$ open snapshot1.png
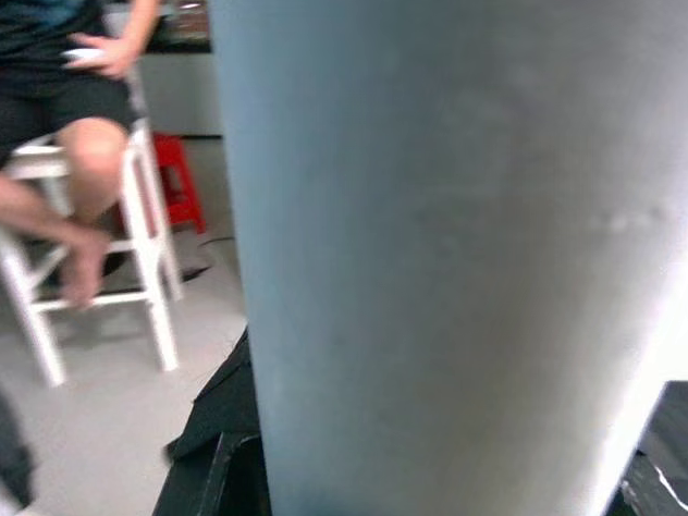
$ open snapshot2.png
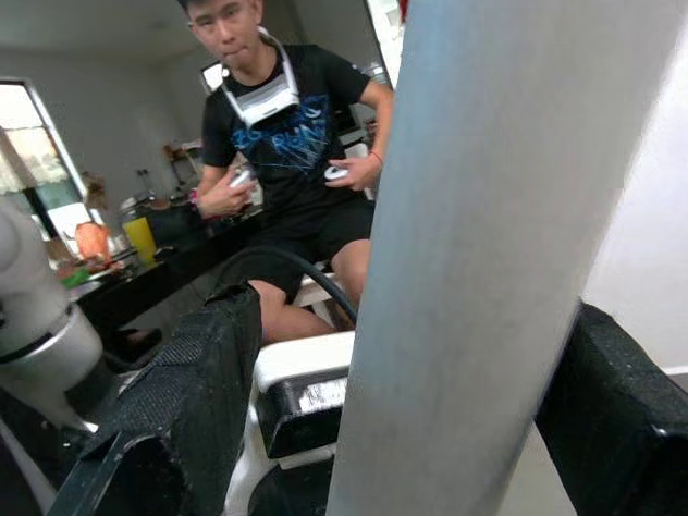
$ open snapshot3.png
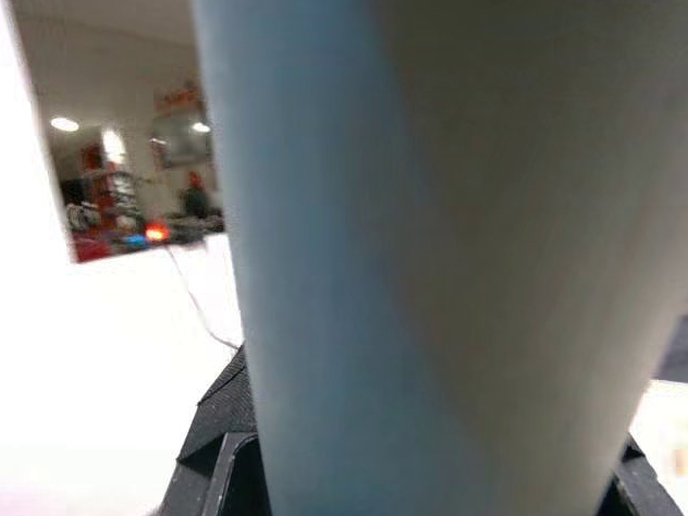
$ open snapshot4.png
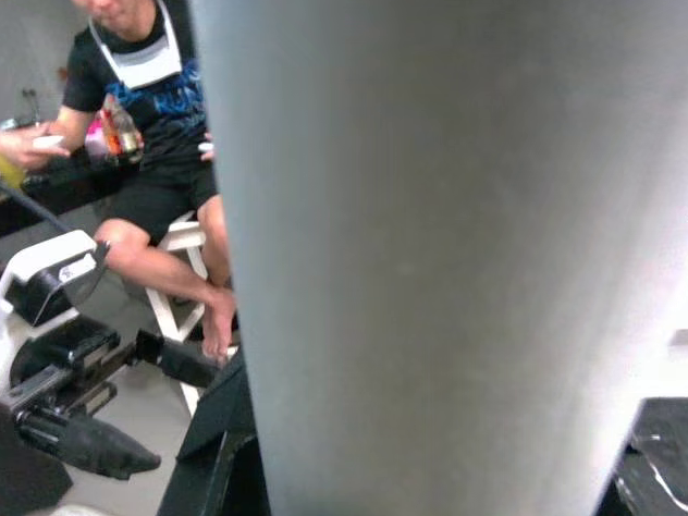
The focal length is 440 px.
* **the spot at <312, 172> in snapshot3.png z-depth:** 0.050 m
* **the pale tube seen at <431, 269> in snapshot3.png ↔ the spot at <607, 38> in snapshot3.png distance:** 0.029 m
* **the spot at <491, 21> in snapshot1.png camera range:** 0.036 m
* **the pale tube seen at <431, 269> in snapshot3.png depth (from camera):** 0.049 m
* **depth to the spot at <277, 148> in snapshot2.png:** 1.019 m
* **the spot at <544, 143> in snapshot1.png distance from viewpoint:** 0.041 m
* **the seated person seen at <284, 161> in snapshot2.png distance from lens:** 1.021 m
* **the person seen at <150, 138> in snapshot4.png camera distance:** 1.078 m
